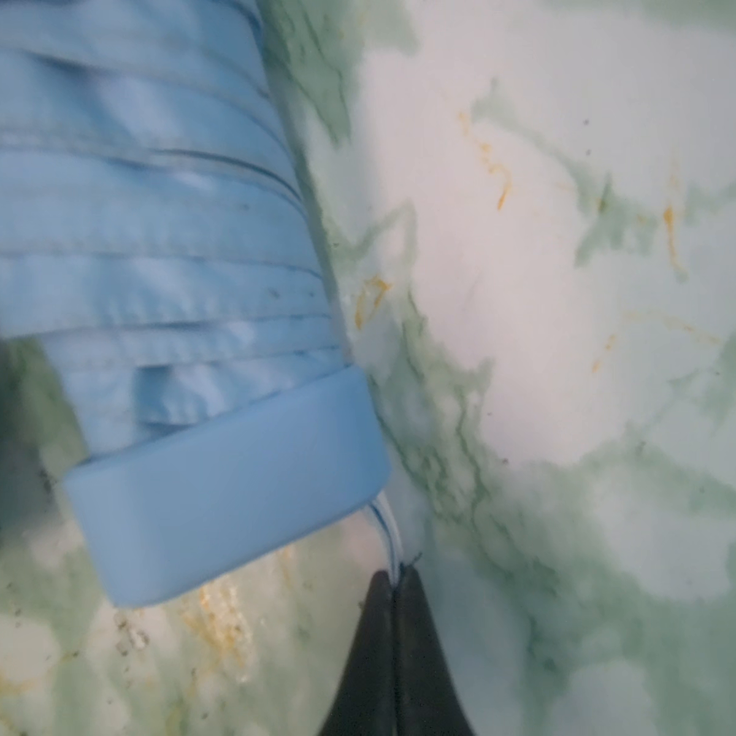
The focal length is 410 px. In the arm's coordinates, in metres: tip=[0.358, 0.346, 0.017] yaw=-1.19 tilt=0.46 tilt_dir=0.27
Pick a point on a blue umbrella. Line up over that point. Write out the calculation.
Blue umbrella: at (124, 256)
Going straight down, the gripper lands at: (381, 594)
Error right in the picture ≈ -0.041 m
Error up in the picture ≈ 0.065 m
Picture right, in the arm's axes = (cos(yaw), sin(yaw)) = (cos(-1.19), sin(-1.19)) = (0.372, -0.928)
Picture up, in the arm's axes = (-sin(yaw), cos(yaw)) = (0.928, 0.372)
Move = error right × picture right + error up × picture up = -0.041 × (0.372, -0.928) + 0.065 × (0.928, 0.372) = (0.045, 0.062) m
New position = tip + move = (0.358, 0.346) + (0.045, 0.062) = (0.403, 0.408) m
Distance to move = √(0.045² + 0.062²) = 0.077 m
Already lined up (within 0.02 m)? 0.077 ≥ 0.02, so no
